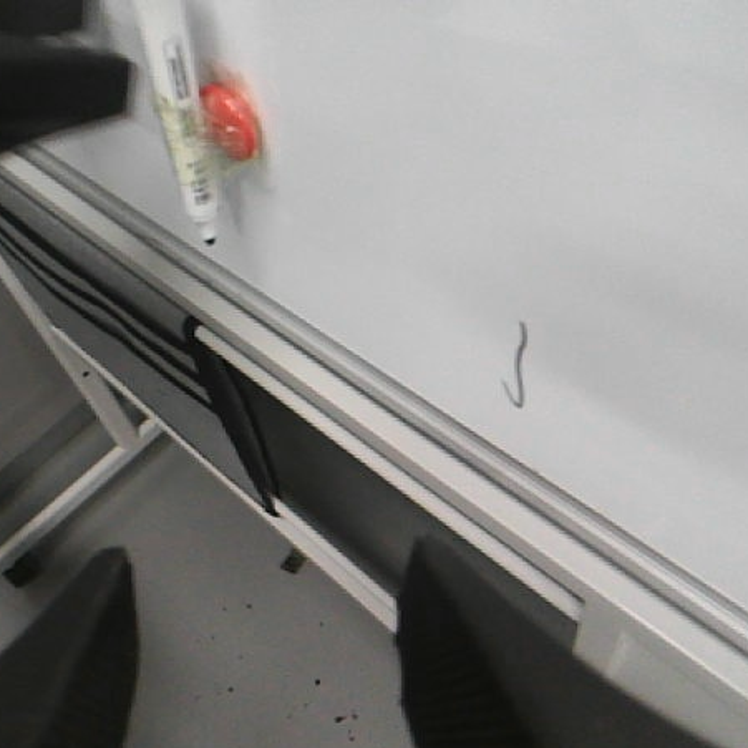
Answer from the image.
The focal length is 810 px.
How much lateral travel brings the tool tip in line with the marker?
1.3 inches left.
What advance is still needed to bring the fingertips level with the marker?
Approx. 7.4 inches.
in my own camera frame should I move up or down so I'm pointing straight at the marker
Up.
